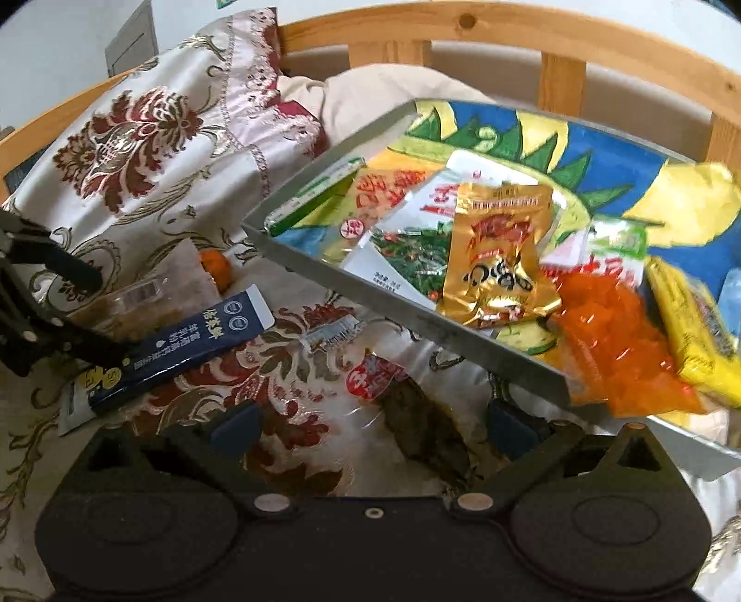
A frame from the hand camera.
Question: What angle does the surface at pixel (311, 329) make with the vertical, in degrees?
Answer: 90

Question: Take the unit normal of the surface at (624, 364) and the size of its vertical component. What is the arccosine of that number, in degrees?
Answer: 16

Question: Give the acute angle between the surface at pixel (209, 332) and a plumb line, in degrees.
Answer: 82

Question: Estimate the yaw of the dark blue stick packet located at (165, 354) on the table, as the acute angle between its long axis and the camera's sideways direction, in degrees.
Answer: 33

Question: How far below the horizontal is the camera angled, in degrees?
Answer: 41

